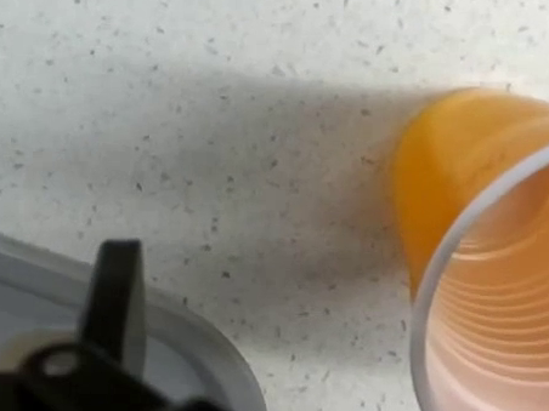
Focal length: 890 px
Say whether point (380, 23) is located less than 10 cm from the camera that shot this.

Nope

Let me know the depth of the orange cup at pixel (542, 291).

28.6 cm

Point (326, 120) — depth?

29.5 cm

What's the as-the-crow-flies distance from point (124, 125) to the orange cup at pixel (542, 291)?

14.3 cm

